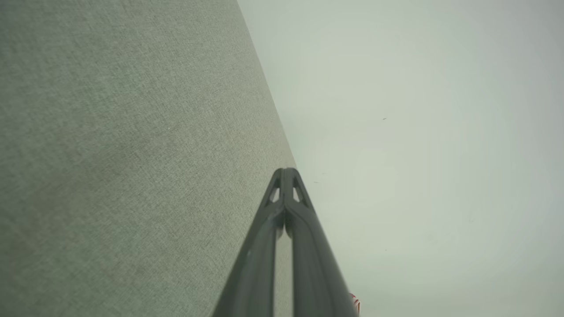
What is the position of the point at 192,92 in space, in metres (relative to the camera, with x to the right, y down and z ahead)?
(-0.072, -0.050, 0.177)

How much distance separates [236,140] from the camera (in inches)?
8.79

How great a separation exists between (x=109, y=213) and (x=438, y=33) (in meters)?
0.634

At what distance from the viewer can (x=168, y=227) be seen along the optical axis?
0.476 feet

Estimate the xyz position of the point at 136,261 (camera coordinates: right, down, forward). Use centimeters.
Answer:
(-8.6, 6.6, 12.5)

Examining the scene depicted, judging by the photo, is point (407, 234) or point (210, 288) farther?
point (407, 234)

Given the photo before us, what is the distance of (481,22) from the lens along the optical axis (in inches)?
16.40

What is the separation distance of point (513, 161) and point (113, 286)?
81.2cm

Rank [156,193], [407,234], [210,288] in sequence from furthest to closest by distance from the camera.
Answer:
[407,234] → [210,288] → [156,193]

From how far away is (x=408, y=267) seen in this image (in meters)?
0.803

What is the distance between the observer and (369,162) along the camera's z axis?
0.660 m

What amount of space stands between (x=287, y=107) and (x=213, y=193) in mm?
478

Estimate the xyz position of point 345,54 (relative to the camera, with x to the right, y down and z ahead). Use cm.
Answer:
(16.0, -24.0, 52.1)

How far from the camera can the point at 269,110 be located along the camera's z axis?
1.077ft

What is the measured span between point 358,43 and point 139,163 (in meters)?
0.532

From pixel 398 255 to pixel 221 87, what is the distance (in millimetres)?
935

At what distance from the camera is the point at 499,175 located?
55.8cm

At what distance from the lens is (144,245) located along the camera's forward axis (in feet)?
0.427

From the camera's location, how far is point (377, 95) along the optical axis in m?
0.554

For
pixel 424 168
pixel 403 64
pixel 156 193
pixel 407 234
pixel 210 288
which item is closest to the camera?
pixel 156 193

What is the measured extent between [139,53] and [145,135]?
56mm

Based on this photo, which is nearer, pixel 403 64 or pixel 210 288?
pixel 210 288

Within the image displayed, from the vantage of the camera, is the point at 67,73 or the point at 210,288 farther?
the point at 210,288
